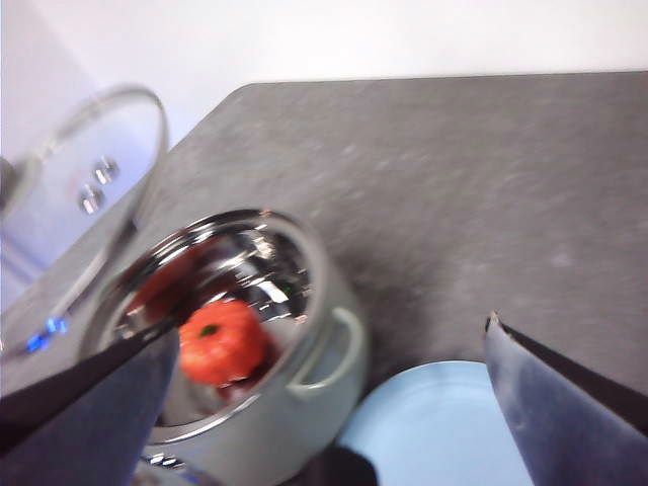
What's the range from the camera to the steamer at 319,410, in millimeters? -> About 356 mm.
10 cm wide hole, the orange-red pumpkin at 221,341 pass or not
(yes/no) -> Yes.
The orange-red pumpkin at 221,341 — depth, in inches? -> About 15.7 in.
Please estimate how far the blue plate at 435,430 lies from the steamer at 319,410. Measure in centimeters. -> About 10.6 cm.
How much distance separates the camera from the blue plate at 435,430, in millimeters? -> About 387 mm.
